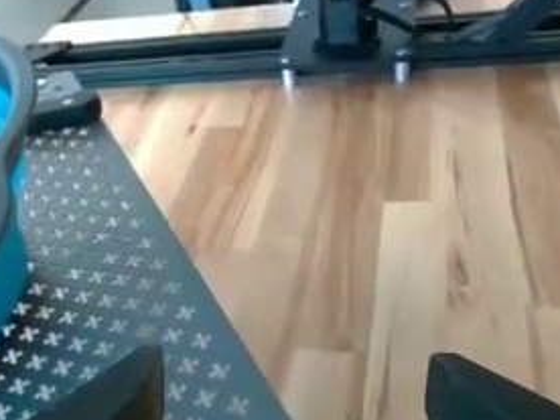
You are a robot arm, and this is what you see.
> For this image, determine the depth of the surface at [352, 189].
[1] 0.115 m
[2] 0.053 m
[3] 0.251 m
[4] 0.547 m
4
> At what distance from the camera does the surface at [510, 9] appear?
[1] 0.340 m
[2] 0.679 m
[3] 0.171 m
2
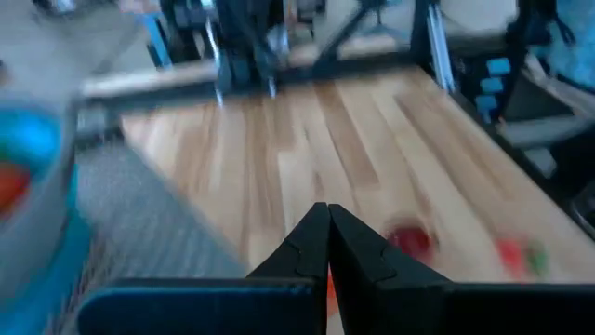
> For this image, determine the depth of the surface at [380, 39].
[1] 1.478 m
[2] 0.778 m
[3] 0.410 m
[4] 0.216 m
2
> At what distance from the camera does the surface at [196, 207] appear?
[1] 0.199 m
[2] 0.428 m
2
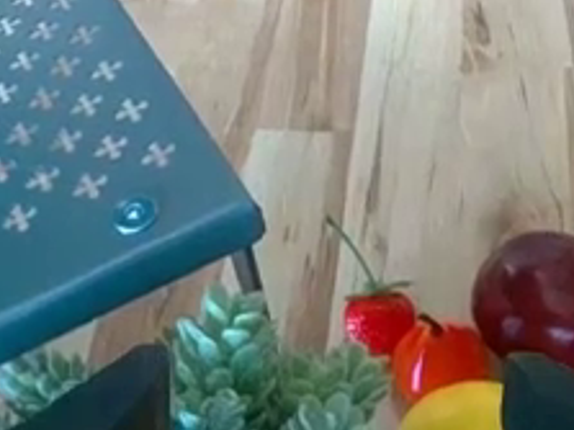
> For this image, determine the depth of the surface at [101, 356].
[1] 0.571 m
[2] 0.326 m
2
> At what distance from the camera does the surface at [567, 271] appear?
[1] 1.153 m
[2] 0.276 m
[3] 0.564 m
2
